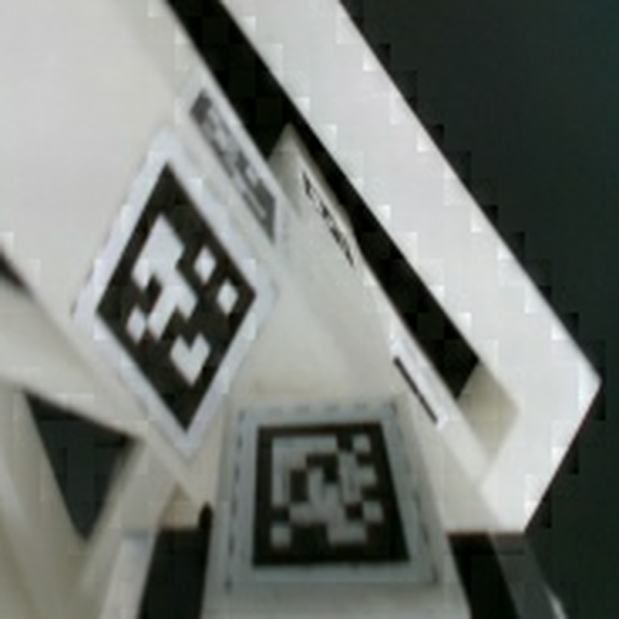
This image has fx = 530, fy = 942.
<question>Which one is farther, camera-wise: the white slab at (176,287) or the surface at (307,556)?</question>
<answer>When the white slab at (176,287) and the surface at (307,556) are compared by camera distance, the farther is the white slab at (176,287).</answer>
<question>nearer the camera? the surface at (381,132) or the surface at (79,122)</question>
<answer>Comparing the surface at (381,132) with the surface at (79,122), the nearer to the camera is the surface at (79,122).</answer>
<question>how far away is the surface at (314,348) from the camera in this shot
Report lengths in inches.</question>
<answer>In this image, the depth of the surface at (314,348) is roughly 3.8 inches.</answer>
